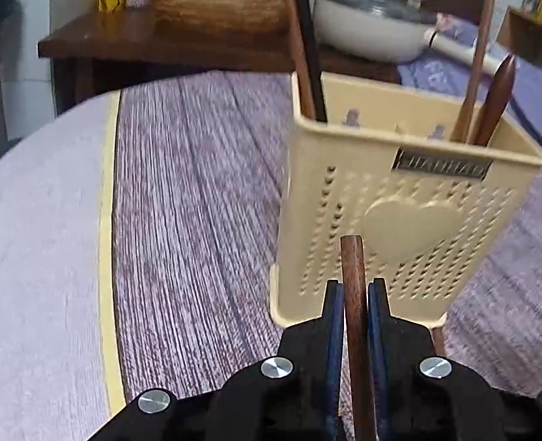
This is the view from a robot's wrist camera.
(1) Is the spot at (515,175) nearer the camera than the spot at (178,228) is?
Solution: Yep.
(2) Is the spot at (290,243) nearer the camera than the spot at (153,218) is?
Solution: Yep.
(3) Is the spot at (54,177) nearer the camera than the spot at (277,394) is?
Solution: Nope.
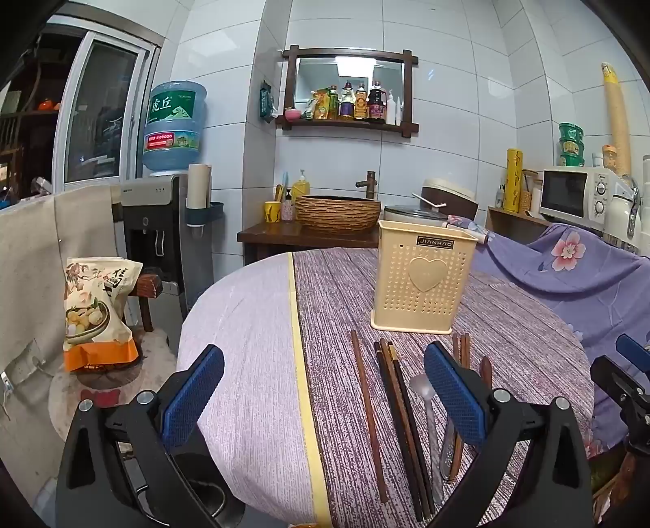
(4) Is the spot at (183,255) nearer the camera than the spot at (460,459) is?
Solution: Nope.
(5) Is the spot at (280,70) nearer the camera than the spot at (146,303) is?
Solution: Nope.
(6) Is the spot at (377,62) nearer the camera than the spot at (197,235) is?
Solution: Nope.
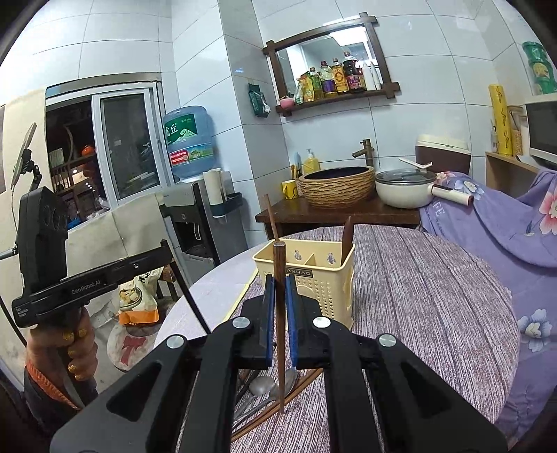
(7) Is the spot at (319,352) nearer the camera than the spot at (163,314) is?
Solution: Yep.
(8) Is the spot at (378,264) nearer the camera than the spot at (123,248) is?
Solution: Yep.
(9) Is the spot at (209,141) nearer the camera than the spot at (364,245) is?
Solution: Nope.
